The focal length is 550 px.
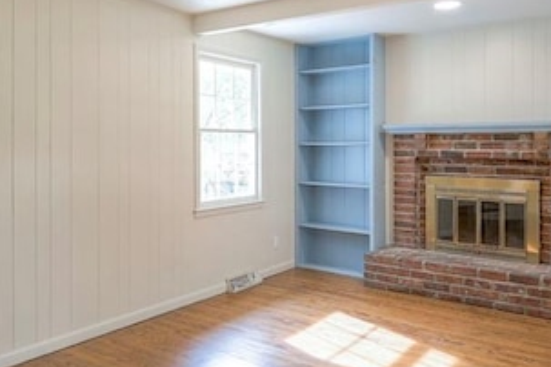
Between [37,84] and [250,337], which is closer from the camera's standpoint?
[37,84]

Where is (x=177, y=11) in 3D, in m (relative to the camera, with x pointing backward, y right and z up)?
(-4.25, -0.79, 1.38)

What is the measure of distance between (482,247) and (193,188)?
259cm

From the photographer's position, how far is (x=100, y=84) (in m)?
3.71

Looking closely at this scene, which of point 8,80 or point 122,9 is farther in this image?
point 122,9

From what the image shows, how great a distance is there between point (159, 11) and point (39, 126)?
1.37m

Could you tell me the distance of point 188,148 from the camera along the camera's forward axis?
4515 millimetres

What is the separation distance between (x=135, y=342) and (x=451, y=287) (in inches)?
103

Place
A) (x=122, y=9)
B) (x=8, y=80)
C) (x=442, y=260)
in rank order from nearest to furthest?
(x=8, y=80), (x=122, y=9), (x=442, y=260)

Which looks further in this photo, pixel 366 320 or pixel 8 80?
pixel 366 320

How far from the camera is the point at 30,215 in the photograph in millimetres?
3338

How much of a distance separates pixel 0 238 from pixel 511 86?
13.8 feet

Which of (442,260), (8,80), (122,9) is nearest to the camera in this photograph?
(8,80)

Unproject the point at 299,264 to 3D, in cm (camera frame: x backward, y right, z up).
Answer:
(-600, 23, -83)

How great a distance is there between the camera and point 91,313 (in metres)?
3.78

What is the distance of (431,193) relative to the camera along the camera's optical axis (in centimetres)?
531

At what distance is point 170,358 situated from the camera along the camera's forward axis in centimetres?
347

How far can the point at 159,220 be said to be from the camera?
168 inches

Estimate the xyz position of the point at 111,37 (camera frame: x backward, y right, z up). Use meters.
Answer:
(-3.75, -1.16, 1.04)

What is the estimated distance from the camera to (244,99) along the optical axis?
524cm

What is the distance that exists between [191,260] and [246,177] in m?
1.07

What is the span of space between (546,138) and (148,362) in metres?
3.55

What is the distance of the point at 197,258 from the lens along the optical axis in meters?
4.69
